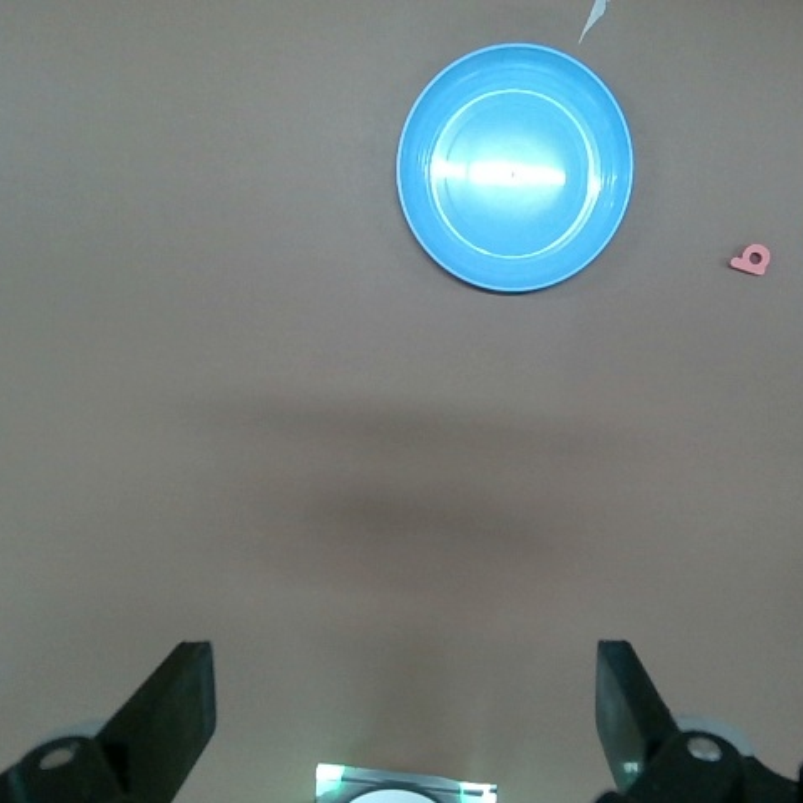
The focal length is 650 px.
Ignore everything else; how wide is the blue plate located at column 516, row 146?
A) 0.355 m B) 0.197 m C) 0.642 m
B

